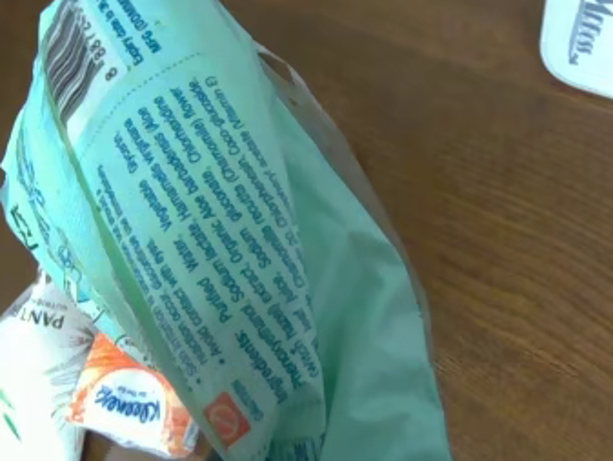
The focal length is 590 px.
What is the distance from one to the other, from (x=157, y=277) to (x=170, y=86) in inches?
0.99

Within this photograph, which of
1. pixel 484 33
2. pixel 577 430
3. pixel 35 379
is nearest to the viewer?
pixel 577 430

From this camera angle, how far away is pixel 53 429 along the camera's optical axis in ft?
0.810

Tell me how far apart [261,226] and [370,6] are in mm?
273

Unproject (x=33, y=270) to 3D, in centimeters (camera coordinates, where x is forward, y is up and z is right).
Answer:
(30.9, -2.1, -14.3)

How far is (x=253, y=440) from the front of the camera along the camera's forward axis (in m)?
0.074

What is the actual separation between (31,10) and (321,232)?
16.14 inches

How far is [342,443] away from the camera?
7.1cm

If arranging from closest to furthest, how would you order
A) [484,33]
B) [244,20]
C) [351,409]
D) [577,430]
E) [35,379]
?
[351,409]
[577,430]
[35,379]
[484,33]
[244,20]

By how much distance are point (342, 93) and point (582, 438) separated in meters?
0.186

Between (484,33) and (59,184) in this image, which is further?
(484,33)

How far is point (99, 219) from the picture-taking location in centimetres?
7.8

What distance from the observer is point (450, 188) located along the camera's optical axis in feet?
0.848

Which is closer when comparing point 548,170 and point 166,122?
point 166,122

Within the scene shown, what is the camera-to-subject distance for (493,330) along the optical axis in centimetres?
22.9

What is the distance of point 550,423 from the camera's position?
210 millimetres

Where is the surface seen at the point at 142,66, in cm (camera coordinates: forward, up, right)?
(7.9, 2.2, -2.2)

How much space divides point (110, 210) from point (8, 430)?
0.683 feet

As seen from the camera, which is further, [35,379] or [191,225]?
[35,379]

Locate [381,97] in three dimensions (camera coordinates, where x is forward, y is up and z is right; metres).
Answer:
(0.289, 0.065, 0.037)

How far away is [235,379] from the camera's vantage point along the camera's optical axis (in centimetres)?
7.5

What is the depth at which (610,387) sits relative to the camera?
0.209 meters
